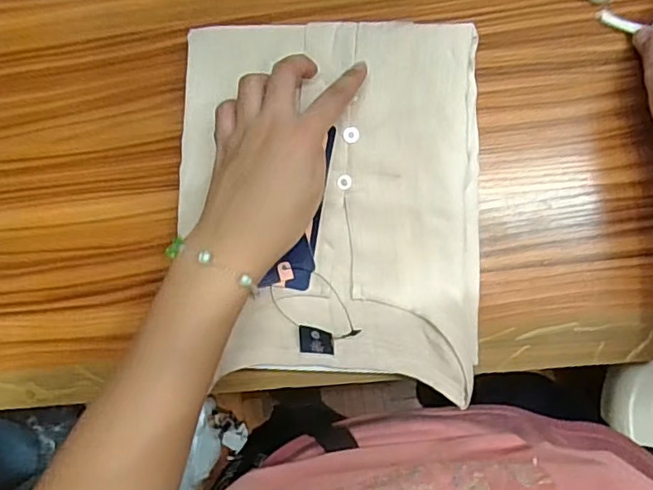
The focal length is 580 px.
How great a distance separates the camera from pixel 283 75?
364mm

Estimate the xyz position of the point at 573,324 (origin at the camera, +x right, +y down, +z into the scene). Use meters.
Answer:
(0.185, 0.060, 0.429)

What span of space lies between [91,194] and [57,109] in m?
0.077

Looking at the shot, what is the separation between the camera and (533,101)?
43.8 cm

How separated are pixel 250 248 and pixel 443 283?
0.151 m

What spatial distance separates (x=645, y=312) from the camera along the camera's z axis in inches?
16.67

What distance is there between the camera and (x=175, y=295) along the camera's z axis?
315 mm

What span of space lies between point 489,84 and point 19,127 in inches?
14.96

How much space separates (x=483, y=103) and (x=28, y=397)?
1.403ft

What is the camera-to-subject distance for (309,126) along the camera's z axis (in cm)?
35.2

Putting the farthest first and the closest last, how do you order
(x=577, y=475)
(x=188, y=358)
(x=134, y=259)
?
(x=134, y=259) → (x=188, y=358) → (x=577, y=475)

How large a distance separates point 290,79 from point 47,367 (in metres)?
0.306

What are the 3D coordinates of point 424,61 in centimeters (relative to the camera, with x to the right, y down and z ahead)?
(6.9, -13.0, 40.9)

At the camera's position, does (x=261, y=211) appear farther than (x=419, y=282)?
No

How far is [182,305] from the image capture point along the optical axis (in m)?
0.313

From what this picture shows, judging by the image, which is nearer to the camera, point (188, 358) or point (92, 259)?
point (188, 358)

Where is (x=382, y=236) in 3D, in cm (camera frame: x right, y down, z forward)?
(4.0, -0.6, 41.0)

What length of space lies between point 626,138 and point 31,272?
478mm

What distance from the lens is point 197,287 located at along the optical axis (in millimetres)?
317

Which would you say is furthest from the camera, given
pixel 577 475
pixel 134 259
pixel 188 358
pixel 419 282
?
pixel 134 259

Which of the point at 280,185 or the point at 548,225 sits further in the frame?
the point at 548,225

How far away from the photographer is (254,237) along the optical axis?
328 mm

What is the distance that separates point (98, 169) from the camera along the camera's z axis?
1.528 ft
